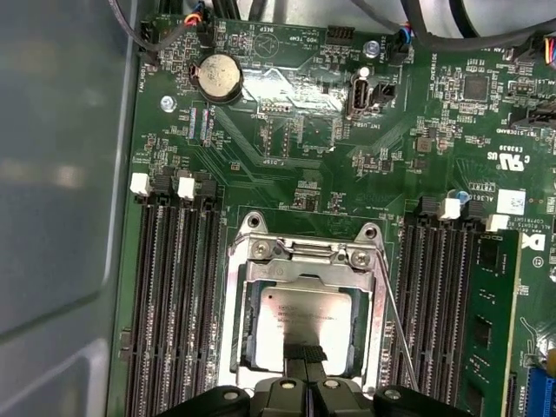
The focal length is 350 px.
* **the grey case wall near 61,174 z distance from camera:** 12.0 centimeters
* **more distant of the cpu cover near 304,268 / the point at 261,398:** the cpu cover near 304,268
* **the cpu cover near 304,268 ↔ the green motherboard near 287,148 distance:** 5.7 centimeters
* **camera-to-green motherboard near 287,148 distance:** 16.4 centimeters
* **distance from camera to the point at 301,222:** 16.4 centimeters
